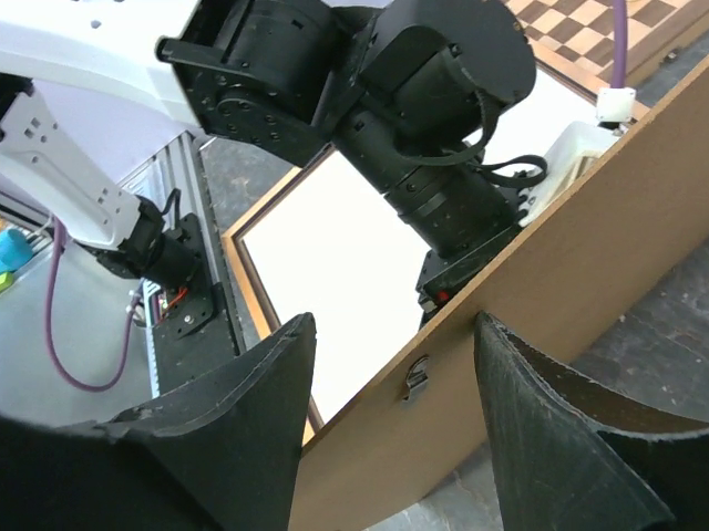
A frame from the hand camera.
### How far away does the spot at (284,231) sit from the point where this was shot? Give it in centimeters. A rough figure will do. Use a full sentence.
In camera coordinates, the spot at (284,231) has a depth of 63 centimeters.

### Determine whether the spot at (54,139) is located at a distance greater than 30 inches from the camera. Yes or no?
no

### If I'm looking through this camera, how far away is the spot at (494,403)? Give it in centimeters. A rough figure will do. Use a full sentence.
The camera is separated from the spot at (494,403) by 11 centimeters.

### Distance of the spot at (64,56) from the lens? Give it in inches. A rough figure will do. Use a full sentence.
The spot at (64,56) sits 10 inches from the camera.

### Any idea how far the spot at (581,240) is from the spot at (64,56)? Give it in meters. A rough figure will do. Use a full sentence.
The spot at (581,240) and the spot at (64,56) sit about 0.27 meters from each other.

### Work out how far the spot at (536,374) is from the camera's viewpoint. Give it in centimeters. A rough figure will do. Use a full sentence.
The camera is separated from the spot at (536,374) by 9 centimeters.

